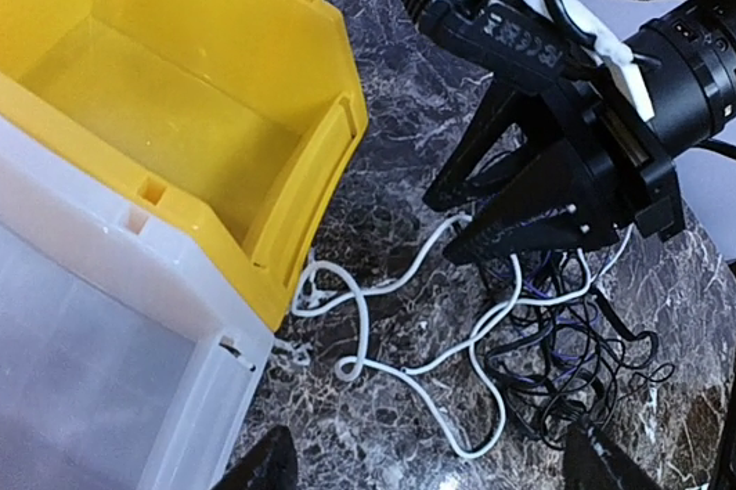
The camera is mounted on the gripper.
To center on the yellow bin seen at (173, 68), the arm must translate left.
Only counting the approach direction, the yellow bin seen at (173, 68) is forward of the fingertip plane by 6.6 inches.
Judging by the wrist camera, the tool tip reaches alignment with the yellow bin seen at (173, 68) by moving up.
